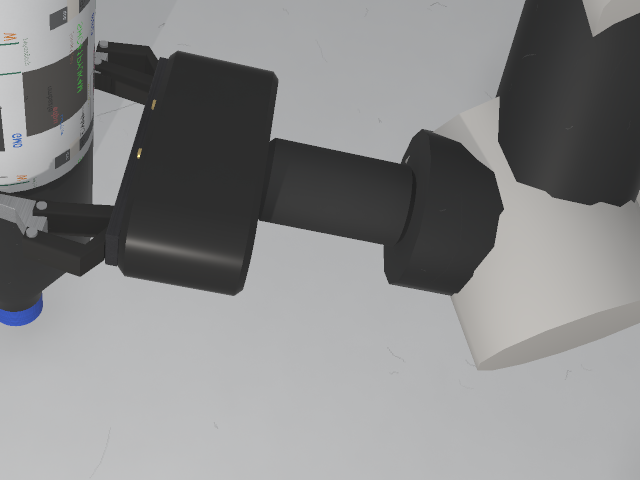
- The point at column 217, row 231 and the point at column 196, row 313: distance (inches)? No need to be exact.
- 8 in
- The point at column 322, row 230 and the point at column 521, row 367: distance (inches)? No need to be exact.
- 8 in
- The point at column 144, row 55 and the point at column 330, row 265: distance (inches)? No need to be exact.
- 8 in
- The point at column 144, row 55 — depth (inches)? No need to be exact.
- 17 in
